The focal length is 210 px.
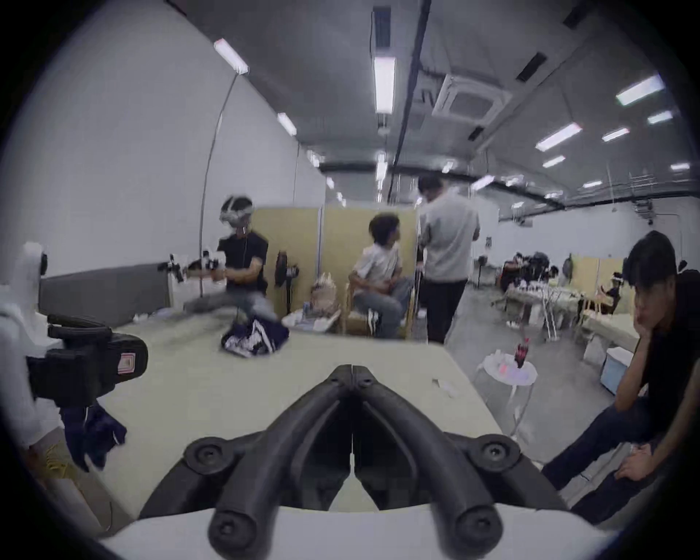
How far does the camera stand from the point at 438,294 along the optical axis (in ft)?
4.920

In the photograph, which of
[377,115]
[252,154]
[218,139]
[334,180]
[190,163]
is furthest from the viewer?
[334,180]

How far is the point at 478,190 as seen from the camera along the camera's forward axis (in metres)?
5.969

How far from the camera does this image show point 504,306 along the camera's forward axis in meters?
3.771

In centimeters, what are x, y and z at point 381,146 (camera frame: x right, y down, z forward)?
(108.6, -454.9, 608.5)

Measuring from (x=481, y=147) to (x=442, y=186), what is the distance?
5.482m

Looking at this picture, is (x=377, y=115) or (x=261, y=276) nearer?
(x=261, y=276)

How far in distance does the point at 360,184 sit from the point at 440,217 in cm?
588.0

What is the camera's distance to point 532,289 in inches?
114.54

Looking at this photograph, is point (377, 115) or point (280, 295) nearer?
point (280, 295)

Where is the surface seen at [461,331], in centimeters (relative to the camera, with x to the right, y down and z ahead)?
(154.5, 70.9, 257.2)

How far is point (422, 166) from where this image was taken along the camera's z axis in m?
5.948

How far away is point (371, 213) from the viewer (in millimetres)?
2002

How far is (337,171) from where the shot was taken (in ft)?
20.449

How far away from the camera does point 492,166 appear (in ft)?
18.034

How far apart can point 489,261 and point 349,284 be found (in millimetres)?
6634

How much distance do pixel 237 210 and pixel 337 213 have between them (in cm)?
107.9

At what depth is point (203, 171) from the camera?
1482 mm

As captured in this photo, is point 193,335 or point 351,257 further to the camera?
point 351,257

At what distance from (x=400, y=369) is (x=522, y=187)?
8.721 m

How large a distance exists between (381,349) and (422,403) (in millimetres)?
427

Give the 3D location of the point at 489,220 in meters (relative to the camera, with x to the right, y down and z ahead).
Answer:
(4.911, -2.110, 6.056)

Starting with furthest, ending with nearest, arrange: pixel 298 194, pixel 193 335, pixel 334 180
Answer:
pixel 334 180, pixel 298 194, pixel 193 335
